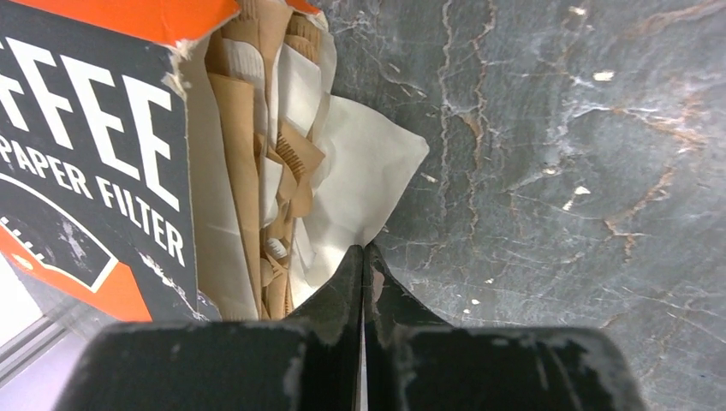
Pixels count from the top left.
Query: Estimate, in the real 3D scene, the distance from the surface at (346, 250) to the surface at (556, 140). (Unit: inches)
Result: 3.3
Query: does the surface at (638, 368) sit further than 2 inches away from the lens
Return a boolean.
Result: True
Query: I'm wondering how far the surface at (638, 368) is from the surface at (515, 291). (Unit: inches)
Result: 2.0
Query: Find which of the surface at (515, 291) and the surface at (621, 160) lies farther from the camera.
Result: surface at (515, 291)
